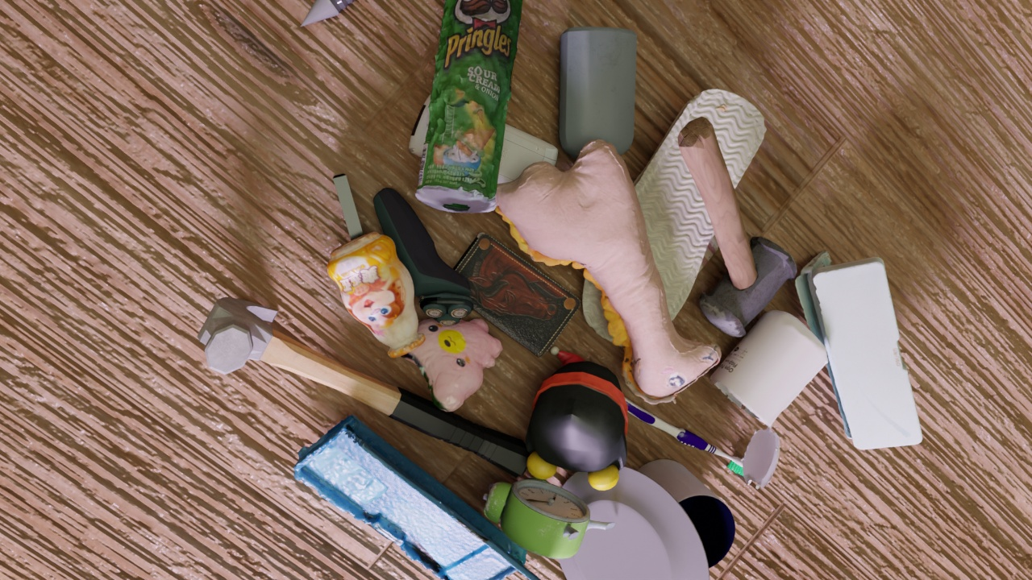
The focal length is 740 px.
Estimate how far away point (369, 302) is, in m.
0.619
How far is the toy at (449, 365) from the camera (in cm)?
70.4
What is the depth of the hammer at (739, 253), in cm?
64.1
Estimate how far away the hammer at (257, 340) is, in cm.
68.3
